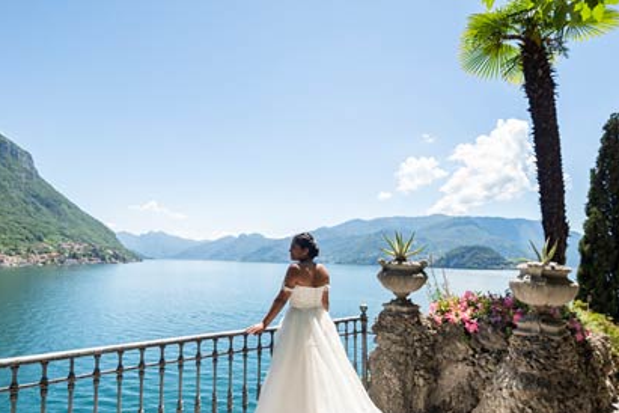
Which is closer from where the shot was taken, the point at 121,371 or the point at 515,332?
the point at 121,371

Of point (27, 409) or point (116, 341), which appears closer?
point (27, 409)

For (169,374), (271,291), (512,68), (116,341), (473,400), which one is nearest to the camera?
(473,400)

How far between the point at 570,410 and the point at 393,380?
1.93 meters

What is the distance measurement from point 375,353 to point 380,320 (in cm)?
47

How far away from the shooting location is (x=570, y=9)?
10.6ft

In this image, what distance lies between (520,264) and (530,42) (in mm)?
5469

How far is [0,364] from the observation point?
8.50ft

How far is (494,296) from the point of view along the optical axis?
603 centimetres

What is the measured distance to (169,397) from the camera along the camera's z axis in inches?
662

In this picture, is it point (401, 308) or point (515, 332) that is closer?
point (515, 332)

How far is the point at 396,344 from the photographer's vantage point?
545 centimetres

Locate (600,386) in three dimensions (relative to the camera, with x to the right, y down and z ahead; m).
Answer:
(3.33, 2.10, 4.99)

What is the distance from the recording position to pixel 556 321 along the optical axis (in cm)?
431

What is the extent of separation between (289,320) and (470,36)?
7.41 m

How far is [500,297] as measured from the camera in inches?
228

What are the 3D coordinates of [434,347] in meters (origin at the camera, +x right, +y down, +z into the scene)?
(1.65, 1.90, 5.63)

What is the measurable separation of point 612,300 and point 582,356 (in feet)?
58.7

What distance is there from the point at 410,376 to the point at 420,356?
291 millimetres

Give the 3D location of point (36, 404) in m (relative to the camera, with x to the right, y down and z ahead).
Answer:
(-11.71, 8.52, 16.50)

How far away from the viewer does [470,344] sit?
5424mm

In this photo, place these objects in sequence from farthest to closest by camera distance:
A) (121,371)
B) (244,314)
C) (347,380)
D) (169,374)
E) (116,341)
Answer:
(244,314), (116,341), (169,374), (347,380), (121,371)

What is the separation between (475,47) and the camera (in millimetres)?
8967
